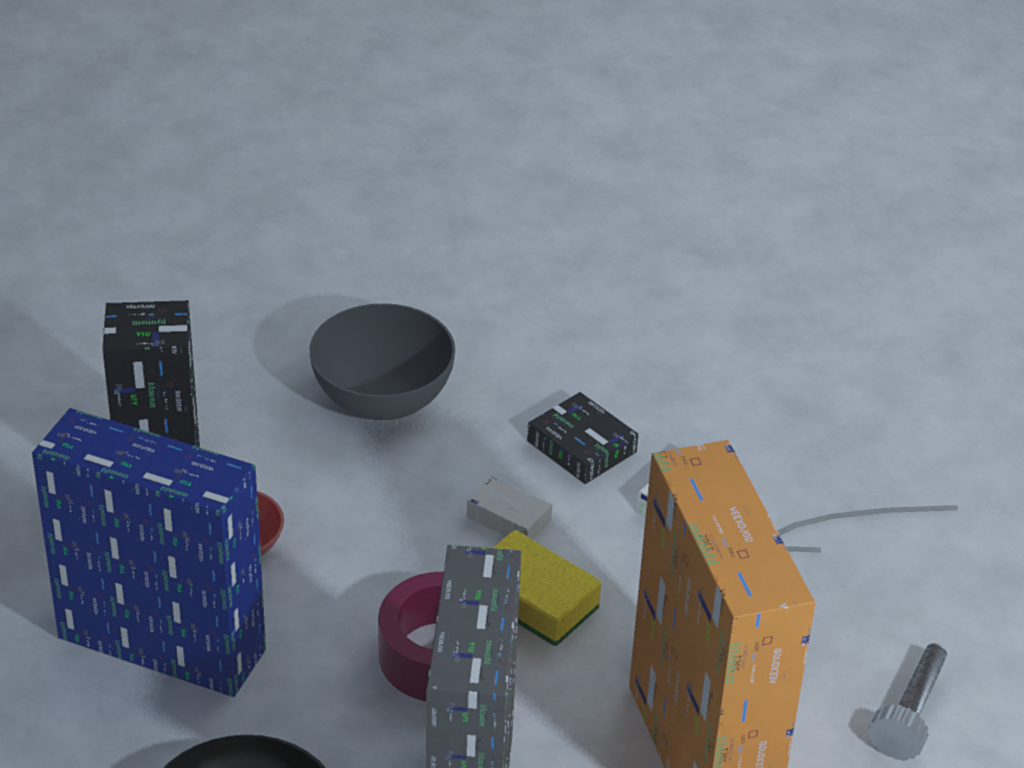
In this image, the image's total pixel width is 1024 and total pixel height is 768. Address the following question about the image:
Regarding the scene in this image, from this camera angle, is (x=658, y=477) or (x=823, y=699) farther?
(x=823, y=699)

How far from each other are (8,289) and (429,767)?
0.874m

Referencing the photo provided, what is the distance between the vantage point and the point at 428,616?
2.026 metres

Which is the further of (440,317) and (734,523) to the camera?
(440,317)

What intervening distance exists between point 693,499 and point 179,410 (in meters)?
0.533

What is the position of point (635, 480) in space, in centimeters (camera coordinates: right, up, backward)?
(11.8, -9.2, -218.4)

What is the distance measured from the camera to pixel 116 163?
100.29 inches

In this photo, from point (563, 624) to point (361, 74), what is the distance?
927mm

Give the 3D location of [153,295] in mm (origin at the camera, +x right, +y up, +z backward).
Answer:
(-372, 92, -2373)

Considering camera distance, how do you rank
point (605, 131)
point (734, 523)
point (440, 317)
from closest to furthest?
point (734, 523) → point (440, 317) → point (605, 131)

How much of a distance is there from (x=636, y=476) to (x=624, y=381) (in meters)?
0.139

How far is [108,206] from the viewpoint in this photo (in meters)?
2.487

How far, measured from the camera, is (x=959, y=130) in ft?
8.693

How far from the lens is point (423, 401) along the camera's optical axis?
2197 mm

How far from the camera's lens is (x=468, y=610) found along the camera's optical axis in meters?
1.742

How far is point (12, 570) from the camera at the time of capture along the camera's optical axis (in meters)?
2.067

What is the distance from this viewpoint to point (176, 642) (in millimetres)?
1944
